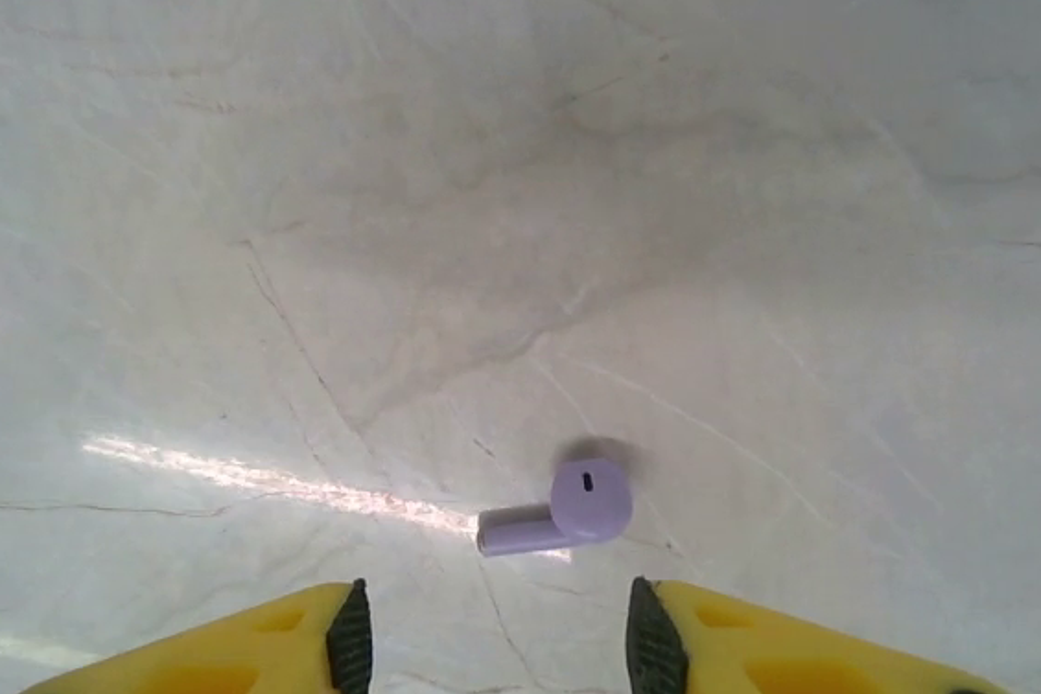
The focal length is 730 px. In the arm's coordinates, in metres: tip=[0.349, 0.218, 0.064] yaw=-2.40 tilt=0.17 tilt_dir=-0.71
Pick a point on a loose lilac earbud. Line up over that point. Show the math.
Loose lilac earbud: at (561, 512)
Where the gripper would land: (502, 447)
Error right in the image ≈ 0.011 m
Error up in the image ≈ -0.012 m
Image right, in the arm's axes = (cos(yaw), sin(yaw)) = (cos(-2.40), sin(-2.40)) = (-0.737, -0.675)
Image up, in the arm's axes = (-sin(yaw), cos(yaw)) = (0.675, -0.737)
Move = error right * image right + error up * image up = 0.011 * (-0.737, -0.675) + (-0.012) * (0.675, -0.737) = (-0.016, 0.001) m
Target = tip + move = (0.349, 0.218) + (-0.016, 0.001) = (0.333, 0.219) m
Distance to move = sqrt((-0.016)^2 + 0.001^2) = 0.016 m
Already lined up (within 0.02 m)? 0.016 < 0.02, so yes
